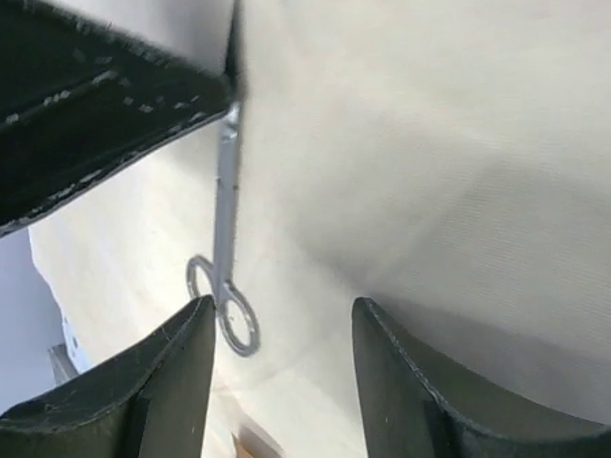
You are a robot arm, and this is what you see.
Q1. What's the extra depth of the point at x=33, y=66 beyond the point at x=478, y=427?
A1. 2.8 inches

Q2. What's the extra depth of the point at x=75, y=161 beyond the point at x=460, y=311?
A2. 0.8 inches

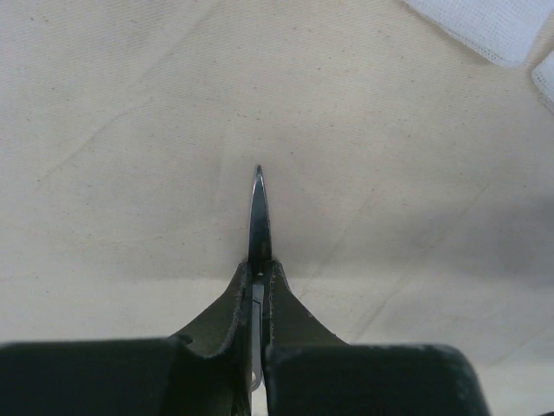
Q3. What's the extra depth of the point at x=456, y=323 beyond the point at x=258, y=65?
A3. 2.3 inches

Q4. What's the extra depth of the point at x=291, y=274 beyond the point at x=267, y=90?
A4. 1.5 inches

